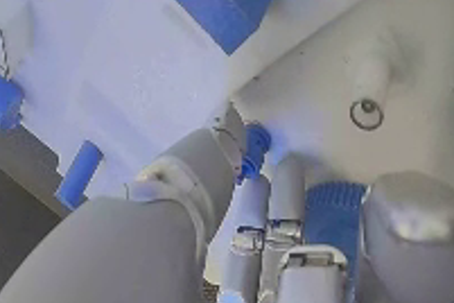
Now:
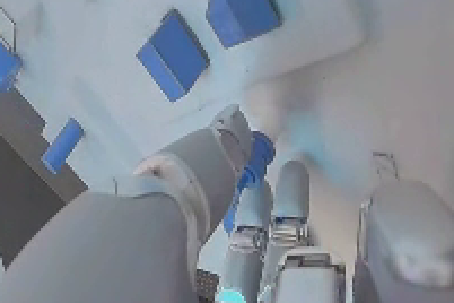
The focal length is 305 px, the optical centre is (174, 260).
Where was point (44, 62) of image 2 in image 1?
[46, 82]
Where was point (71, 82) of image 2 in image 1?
[79, 95]
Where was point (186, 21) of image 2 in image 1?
out of view
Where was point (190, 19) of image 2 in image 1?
out of view
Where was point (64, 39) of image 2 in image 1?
[63, 38]
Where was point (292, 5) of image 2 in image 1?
out of view
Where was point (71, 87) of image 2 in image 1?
[80, 101]
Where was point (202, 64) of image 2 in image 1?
out of view
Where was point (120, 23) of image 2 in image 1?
out of view
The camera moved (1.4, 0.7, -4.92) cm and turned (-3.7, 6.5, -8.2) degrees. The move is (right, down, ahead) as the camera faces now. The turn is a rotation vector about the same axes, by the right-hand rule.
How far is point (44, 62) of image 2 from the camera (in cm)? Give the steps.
Same point in image 1: (46, 82)
Lens distortion: too large to triangulate
Depth by eye: about 21.6 cm
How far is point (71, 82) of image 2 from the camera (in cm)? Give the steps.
Same point in image 1: (79, 95)
Lens distortion: too large to triangulate
Depth by eye: about 20.9 cm
